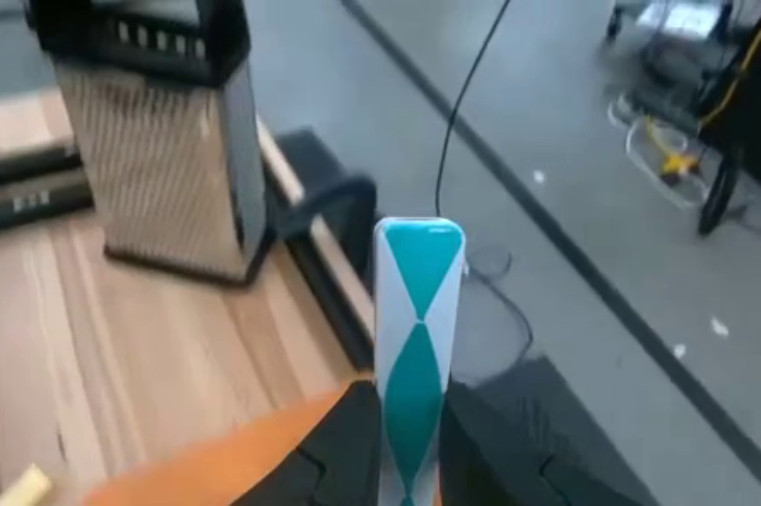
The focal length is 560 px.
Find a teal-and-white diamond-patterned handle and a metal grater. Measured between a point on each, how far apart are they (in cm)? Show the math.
Teal-and-white diamond-patterned handle: at (416, 241), depth ≈ 8.9 cm
Metal grater: at (154, 79), depth ≈ 32.2 cm
Offset in the image plane ≈ 18.1 cm
Depth offset = 32.2 − 8.9 = 23.3 cm
Distance = √(offset in the image plane² + depth offset²) = √(18.1² + 23.3²) = 29.5 cm
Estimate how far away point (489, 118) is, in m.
2.052
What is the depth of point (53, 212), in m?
0.471
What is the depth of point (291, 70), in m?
2.125
